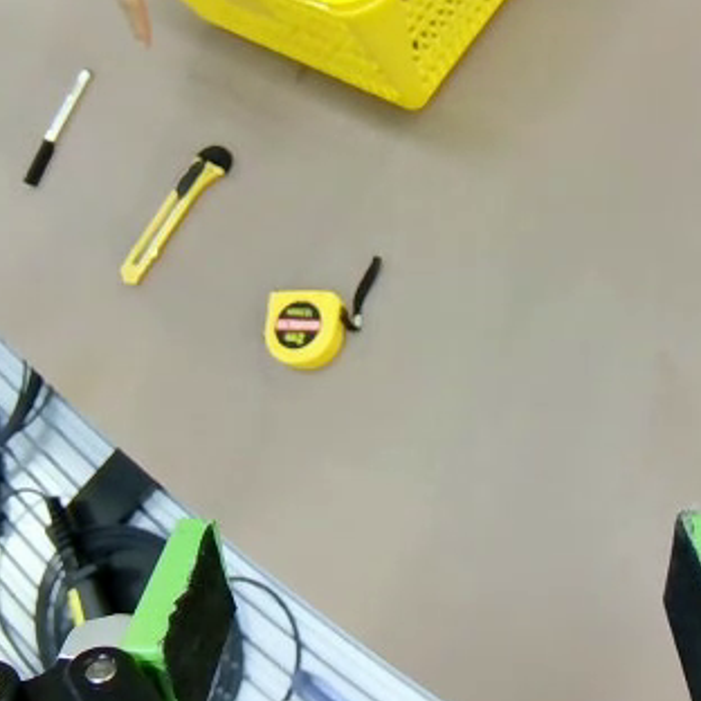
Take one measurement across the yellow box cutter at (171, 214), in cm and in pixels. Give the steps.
Physical size ≈ 14.4 cm
Endpoints: (121, 276), (224, 149)
Size in pixels = sqrt((224 - 121)^2 + (276 - 149)^2) = 164 px
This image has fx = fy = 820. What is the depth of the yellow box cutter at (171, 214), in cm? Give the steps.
Distance from the camera = focal length * physical size / size in pixels = 820 * 14.4 / 164 = 72.0 cm
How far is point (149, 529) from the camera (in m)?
0.736
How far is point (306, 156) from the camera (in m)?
0.685
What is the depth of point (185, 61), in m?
0.761
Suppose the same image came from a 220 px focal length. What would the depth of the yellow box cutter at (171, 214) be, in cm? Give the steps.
Distance from the camera = focal length * physical size / size in pixels = 220 * 14.4 / 164 = 19.3 cm
